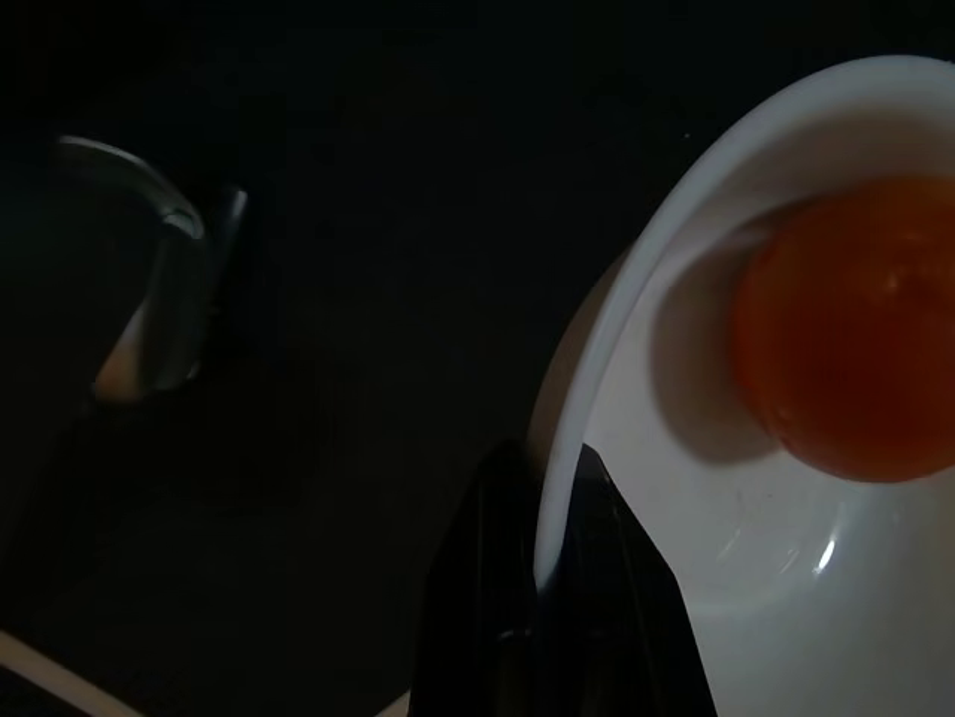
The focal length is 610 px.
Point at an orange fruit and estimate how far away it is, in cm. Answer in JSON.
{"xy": [845, 327], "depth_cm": 10.7}
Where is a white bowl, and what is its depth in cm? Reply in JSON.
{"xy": [718, 495], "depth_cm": 14.2}
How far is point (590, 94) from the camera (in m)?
0.322
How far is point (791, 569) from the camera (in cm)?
15.5
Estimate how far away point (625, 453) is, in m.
0.129
